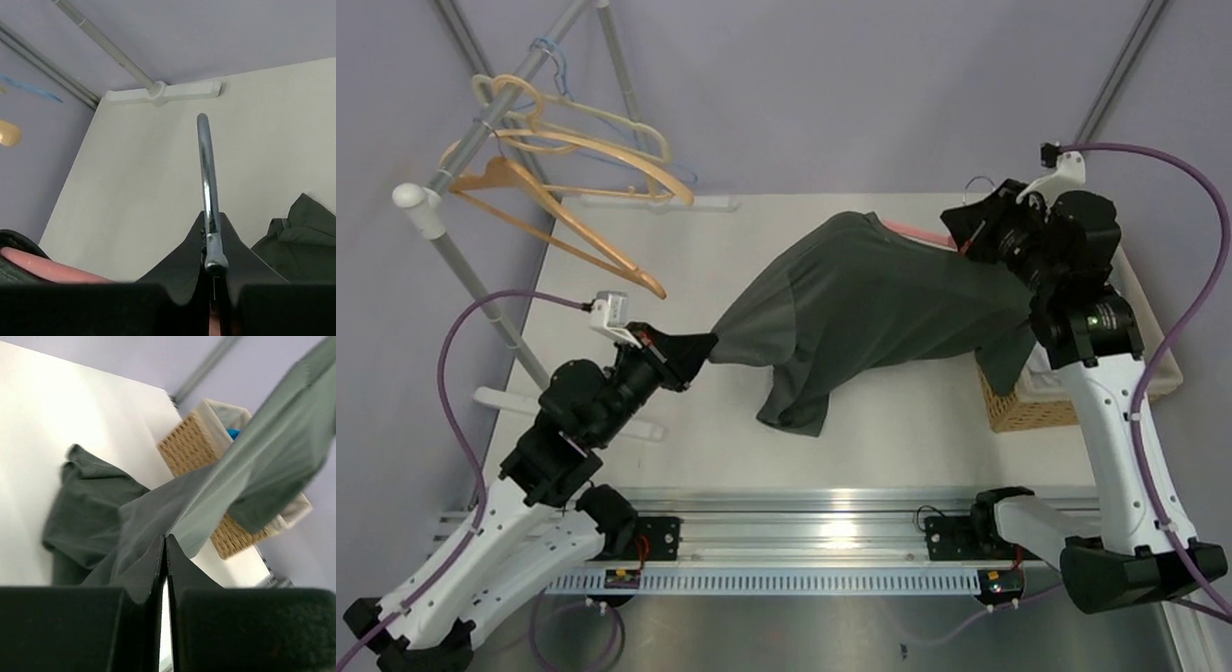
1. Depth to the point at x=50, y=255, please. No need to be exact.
Roughly 87 cm
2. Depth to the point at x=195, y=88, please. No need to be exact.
Roughly 80 cm
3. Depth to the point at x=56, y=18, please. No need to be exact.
Roughly 79 cm
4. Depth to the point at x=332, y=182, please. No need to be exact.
Roughly 53 cm
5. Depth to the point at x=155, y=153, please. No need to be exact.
Roughly 81 cm
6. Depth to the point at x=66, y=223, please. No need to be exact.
Roughly 89 cm
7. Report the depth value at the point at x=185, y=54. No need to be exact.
Roughly 76 cm
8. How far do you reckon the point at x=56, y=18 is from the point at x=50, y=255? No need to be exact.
Roughly 52 cm
